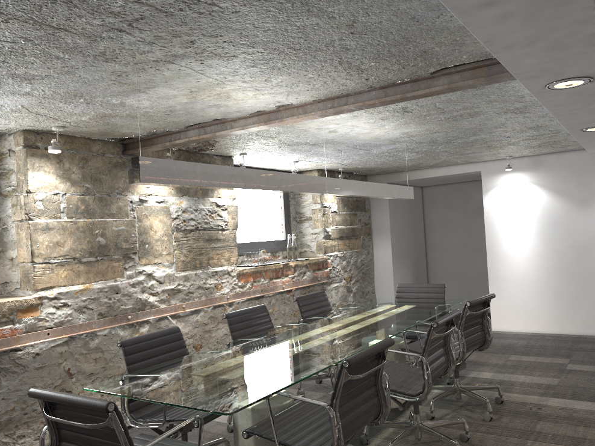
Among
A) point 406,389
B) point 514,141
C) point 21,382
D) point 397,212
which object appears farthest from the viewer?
point 397,212

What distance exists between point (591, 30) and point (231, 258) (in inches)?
147

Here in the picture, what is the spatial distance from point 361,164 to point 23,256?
12.9 feet

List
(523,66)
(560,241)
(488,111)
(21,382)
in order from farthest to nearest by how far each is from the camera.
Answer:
(560,241), (488,111), (21,382), (523,66)

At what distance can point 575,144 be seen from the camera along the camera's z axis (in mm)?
5711

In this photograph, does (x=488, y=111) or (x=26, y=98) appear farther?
(x=488, y=111)

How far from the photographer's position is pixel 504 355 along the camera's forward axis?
5455 mm

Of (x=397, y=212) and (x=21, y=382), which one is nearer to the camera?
(x=21, y=382)

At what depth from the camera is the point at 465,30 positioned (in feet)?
7.06

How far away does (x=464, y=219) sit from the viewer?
8.26 meters

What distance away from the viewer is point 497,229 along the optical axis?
6.68 metres

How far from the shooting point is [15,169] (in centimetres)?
351

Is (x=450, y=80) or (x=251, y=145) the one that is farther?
(x=251, y=145)

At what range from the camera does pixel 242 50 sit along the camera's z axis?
7.32 ft

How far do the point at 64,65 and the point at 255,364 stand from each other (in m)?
1.68

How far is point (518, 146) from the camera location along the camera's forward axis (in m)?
5.63

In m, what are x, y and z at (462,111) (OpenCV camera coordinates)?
(1.14, -0.77, 3.69)

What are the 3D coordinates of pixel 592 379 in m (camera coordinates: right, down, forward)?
(2.48, 1.32, 4.47)

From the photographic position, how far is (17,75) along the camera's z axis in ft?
7.82

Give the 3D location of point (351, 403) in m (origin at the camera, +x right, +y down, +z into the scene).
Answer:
(0.24, 0.82, 2.41)

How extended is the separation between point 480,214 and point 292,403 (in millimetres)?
6070

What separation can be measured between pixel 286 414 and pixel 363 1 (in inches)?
76.5

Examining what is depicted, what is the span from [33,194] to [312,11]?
2.44m
